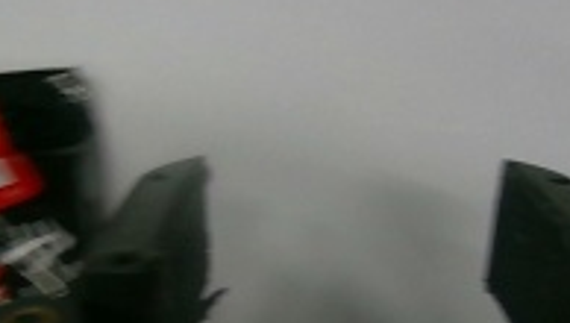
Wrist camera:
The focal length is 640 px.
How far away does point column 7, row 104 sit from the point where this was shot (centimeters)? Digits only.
13.7

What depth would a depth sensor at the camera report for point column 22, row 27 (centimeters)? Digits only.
16.5

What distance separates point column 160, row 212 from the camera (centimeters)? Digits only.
8.3

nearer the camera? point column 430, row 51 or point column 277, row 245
point column 277, row 245

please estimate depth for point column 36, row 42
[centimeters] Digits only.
16.3

